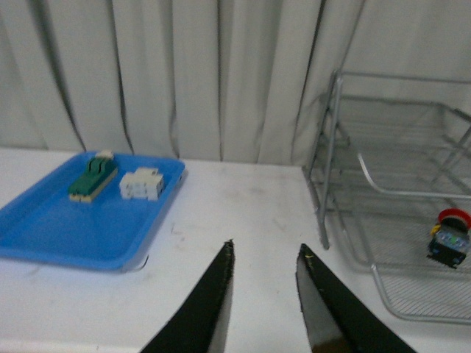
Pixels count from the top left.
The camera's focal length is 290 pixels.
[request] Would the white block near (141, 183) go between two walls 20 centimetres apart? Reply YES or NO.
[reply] YES
